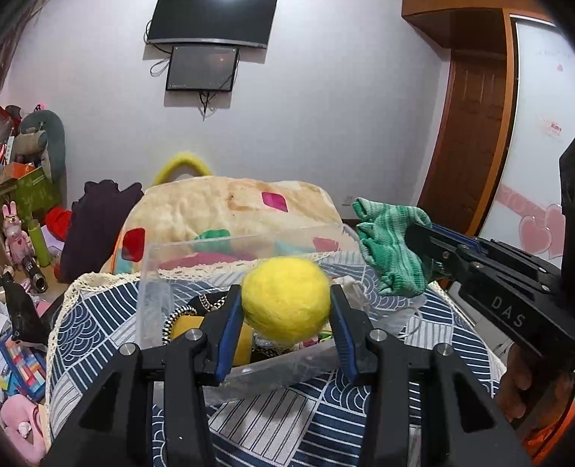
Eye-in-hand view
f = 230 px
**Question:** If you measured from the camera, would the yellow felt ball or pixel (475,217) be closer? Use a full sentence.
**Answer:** Weighing the yellow felt ball against pixel (475,217) for camera distance, the nearer is the yellow felt ball.

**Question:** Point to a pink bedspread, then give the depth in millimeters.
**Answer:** No pink bedspread in view, so I can't say.

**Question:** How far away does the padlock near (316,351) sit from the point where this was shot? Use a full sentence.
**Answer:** I can't see the padlock here.

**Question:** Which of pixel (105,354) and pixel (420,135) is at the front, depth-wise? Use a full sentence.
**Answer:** Measured from the camera, the closer of pixel (105,354) and pixel (420,135) is pixel (105,354).

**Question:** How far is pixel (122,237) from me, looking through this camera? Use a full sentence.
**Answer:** From the look of it, pixel (122,237) is 505 millimeters from the camera.

